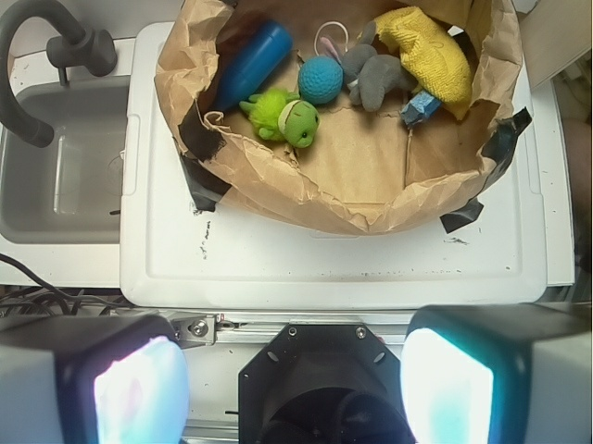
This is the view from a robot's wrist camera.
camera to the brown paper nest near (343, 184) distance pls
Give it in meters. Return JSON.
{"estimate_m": 0.286}
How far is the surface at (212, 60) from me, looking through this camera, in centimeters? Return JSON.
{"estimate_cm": 20.1}
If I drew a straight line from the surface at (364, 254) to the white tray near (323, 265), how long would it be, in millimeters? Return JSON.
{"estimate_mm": 39}
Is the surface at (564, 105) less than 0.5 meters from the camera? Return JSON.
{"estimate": true}
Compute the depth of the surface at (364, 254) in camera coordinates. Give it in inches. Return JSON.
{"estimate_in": 11.1}
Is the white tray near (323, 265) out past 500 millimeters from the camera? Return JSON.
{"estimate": false}
